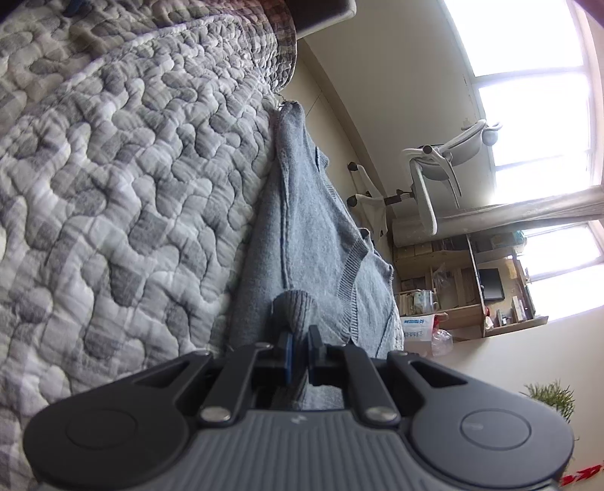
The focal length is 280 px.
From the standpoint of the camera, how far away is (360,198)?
5.250 ft

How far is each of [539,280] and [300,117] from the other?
2637mm

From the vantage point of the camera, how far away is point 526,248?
200.8cm

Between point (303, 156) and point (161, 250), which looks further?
point (303, 156)

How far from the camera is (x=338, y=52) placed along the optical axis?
144.1cm

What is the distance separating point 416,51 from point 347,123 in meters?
0.760

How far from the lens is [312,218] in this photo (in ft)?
0.805

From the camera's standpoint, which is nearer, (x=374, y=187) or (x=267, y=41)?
(x=267, y=41)

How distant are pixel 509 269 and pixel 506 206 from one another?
581 mm

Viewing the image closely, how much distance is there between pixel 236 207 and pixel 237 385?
4.74 inches

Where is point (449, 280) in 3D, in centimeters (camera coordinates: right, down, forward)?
(130.5, 12.2, 217.5)

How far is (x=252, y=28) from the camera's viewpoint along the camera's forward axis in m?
0.252

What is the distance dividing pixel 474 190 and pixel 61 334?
2484 millimetres

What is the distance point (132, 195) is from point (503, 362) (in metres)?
2.147

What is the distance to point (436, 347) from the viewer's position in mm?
1624

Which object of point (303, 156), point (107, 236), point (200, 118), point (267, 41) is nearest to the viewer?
point (107, 236)

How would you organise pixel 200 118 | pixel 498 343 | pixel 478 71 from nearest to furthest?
pixel 200 118 < pixel 478 71 < pixel 498 343

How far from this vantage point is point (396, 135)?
5.985 ft

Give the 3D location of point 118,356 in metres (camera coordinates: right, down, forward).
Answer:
(-0.071, 0.036, 0.092)

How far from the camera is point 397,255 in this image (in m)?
2.282

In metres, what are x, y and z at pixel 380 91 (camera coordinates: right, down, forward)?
(0.569, -1.189, 1.602)

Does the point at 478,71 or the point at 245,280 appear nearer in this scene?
the point at 245,280

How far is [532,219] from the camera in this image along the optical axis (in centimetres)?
170.1
